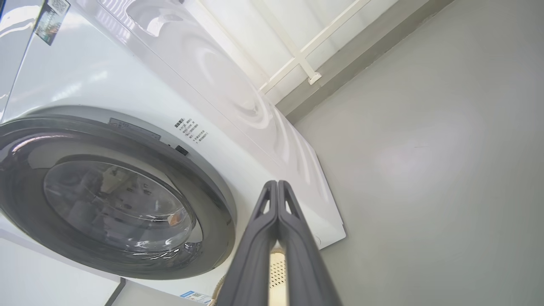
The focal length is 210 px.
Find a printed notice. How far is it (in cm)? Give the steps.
Position in the image: (185, 124)
Edge pixels: (180, 119), (202, 139)
Apparent span = sqrt((202 - 180)^2 + (139 - 119)^2) = 30 px
Real span: about 4.5 cm
Distance from the camera = focal length * real span / apparent span = 210 * 4.5 / 30 = 31.5 cm
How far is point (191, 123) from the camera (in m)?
0.317
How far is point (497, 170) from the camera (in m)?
0.390
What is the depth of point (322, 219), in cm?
46.6
